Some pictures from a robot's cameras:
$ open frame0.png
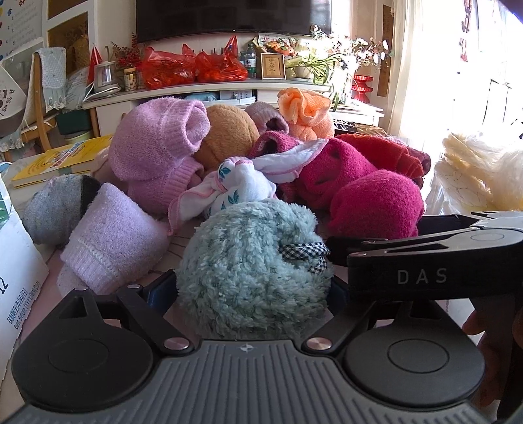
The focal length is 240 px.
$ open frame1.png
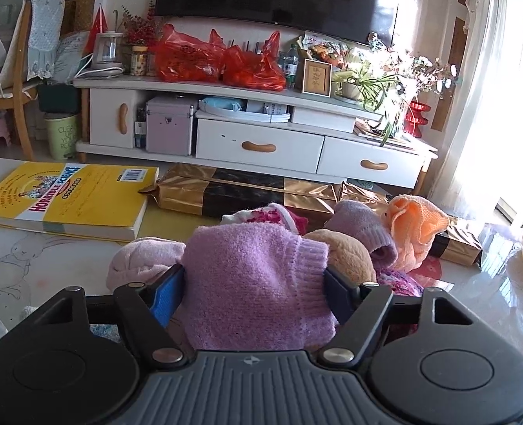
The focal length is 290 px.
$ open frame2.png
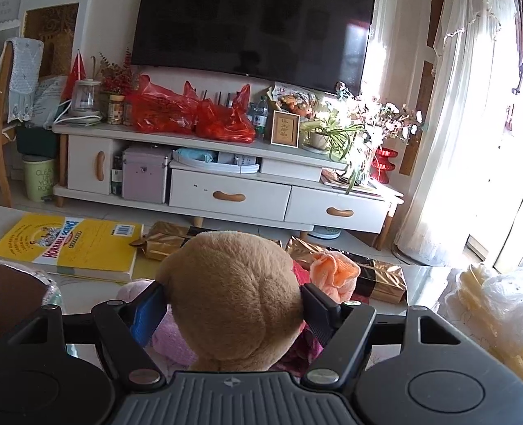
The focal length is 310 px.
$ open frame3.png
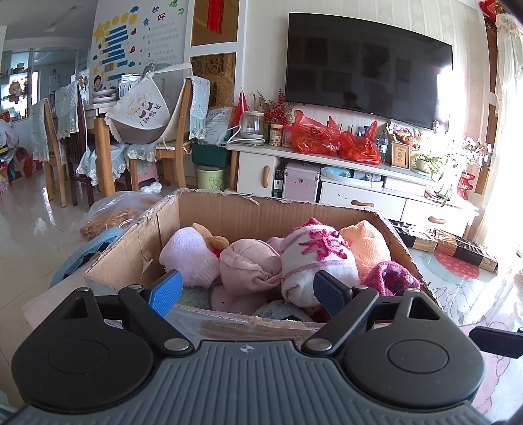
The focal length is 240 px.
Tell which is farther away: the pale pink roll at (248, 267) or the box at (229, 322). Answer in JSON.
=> {"result": "pale pink roll"}
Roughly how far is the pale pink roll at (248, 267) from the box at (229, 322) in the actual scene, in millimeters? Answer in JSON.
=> {"result_mm": 73}
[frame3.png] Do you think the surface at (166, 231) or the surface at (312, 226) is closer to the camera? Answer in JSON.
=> {"result": "surface at (312, 226)"}
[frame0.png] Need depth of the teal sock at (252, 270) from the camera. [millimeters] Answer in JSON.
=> {"result_mm": 106}
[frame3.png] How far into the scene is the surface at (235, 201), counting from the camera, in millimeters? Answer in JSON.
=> {"result_mm": 326}
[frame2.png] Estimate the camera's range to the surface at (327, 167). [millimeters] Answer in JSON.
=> {"result_mm": 1401}
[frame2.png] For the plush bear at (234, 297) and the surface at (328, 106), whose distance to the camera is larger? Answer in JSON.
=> {"result": "surface at (328, 106)"}
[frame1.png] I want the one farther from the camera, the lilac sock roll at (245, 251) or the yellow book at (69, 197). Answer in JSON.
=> {"result": "yellow book"}
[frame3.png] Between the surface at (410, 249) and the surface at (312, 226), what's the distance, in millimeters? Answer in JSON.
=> {"result_mm": 412}
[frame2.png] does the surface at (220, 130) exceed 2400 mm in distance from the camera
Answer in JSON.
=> {"result": false}
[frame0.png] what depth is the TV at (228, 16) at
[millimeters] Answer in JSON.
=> {"result_mm": 1089}
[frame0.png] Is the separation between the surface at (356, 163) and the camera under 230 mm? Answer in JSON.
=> {"result": true}
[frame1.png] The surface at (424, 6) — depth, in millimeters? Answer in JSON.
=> {"result_mm": 1132}
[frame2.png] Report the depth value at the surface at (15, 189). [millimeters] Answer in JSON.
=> {"result_mm": 1382}
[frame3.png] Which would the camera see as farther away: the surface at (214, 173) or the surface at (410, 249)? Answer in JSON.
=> {"result": "surface at (214, 173)"}
